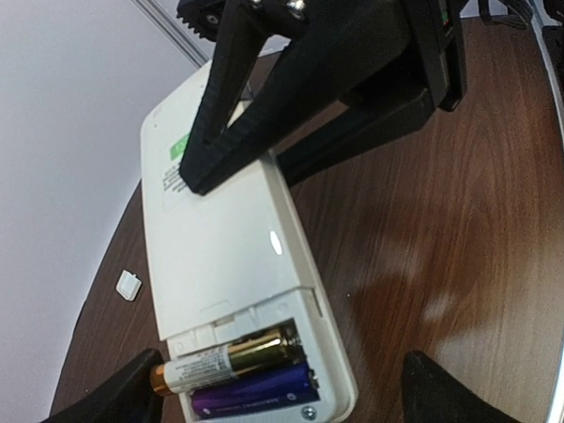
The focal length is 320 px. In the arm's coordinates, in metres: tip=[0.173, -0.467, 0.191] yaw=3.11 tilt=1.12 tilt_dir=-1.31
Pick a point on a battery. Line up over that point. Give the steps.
Battery: pixel (286, 385)
Where the gripper would land: (282, 370)
Error right in the picture ≈ 0.015 m
Error up in the picture ≈ -0.007 m
Picture right, in the arm's axes = (cos(yaw), sin(yaw)) = (cos(3.11), sin(3.11)) = (-1.000, 0.032)
Picture up, in the arm's axes = (-sin(yaw), cos(yaw)) = (-0.032, -1.000)
Move = error right × picture right + error up × picture up = 0.015 × (-1.000, 0.032) + (-0.007) × (-0.032, -1.000) = (-0.015, 0.007) m
Target = tip + move = (0.173, -0.467) + (-0.015, 0.007) = (0.158, -0.460) m
Distance to move = √((-0.015)² + 0.007²) = 0.017 m
Lined up to begin with (within 0.02 m)? 0.017 < 0.02, so yes
